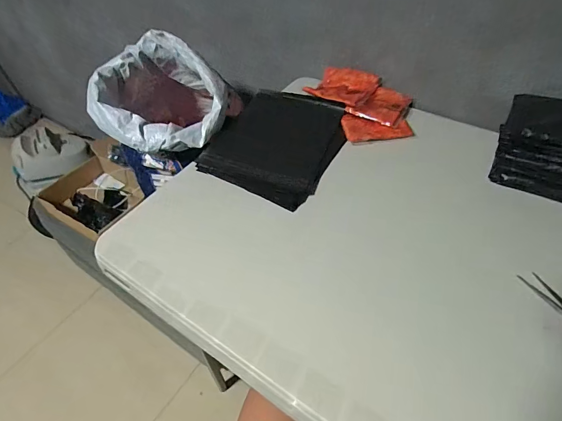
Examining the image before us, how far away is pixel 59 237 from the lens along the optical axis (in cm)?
113.3

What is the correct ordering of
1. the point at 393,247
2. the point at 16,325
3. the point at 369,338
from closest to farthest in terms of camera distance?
the point at 369,338
the point at 393,247
the point at 16,325

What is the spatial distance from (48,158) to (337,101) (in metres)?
1.222

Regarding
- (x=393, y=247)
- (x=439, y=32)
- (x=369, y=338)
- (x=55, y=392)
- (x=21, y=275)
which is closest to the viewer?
(x=369, y=338)

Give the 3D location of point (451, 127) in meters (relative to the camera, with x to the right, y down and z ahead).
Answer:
(0.314, -0.154, 0.646)

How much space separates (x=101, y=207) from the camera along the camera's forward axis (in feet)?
3.188

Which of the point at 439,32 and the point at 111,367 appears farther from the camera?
the point at 111,367

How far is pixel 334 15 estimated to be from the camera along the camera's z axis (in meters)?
0.731

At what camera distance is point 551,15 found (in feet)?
1.731

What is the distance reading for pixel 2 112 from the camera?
6.983ft

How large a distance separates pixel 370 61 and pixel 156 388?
1086 mm

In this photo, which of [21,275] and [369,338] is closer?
[369,338]

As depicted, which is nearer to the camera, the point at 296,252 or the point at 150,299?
the point at 150,299

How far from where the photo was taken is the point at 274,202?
0.564m

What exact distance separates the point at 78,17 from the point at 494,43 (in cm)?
139.3

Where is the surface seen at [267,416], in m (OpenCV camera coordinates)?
(-0.021, 0.325, 0.553)

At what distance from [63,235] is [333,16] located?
102.3 cm

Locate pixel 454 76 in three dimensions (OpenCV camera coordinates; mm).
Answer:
(323, -248, 652)

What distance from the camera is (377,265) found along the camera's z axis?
0.534 m

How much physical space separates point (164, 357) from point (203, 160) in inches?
31.65

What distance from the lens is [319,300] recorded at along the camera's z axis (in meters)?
0.520

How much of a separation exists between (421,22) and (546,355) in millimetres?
583

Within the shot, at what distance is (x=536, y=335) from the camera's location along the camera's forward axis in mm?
414
